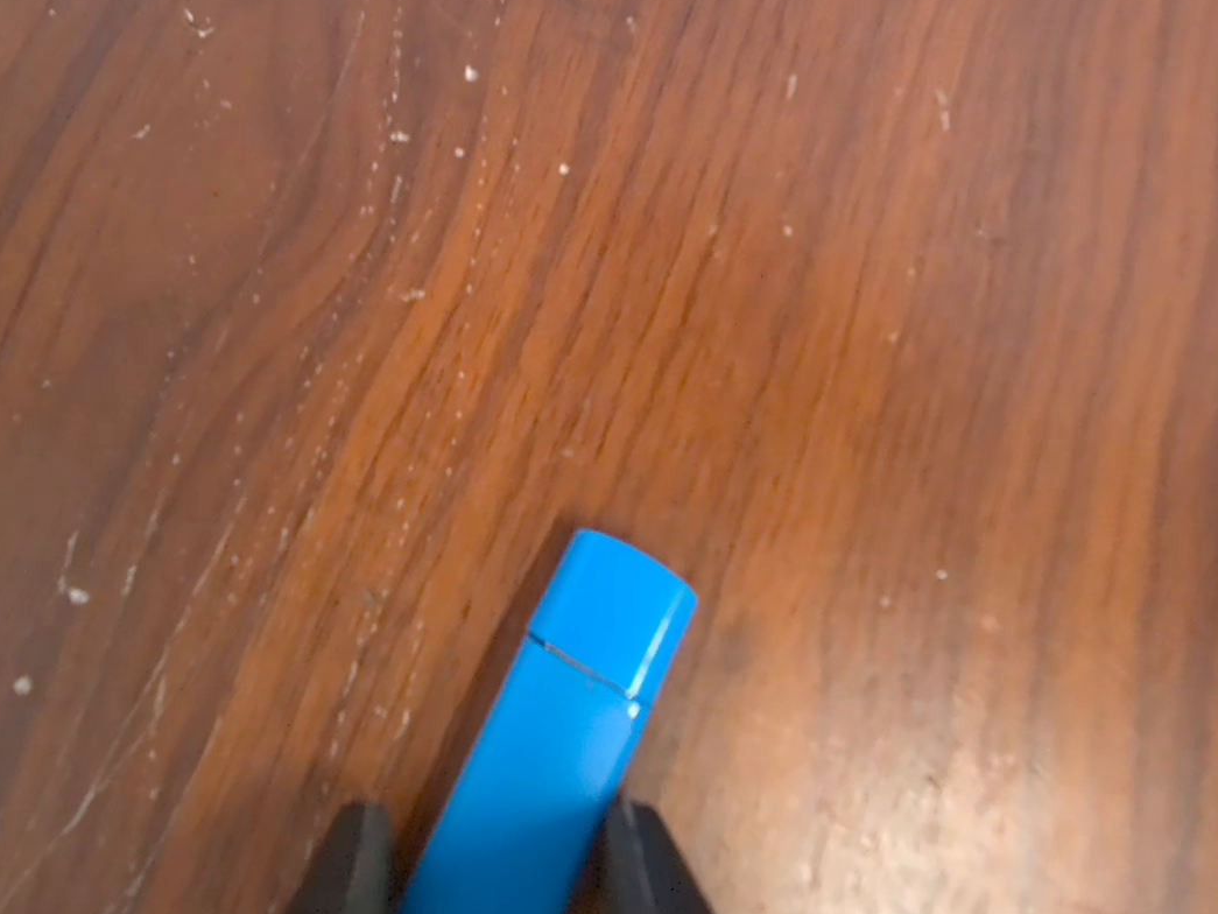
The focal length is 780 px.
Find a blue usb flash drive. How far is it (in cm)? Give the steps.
Location: (542, 777)
Endpoints: (471, 754), (604, 813)
Apparent size = √((604 − 471)² + (813 − 754)²) = 145 px
Physical size ≈ 1.6 cm
Distance = focal length × physical size / apparent size = 780 × 1.6 / 145 = 8.6 cm
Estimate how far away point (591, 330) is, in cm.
11.2
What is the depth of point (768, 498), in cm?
10.6
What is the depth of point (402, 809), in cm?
9.7
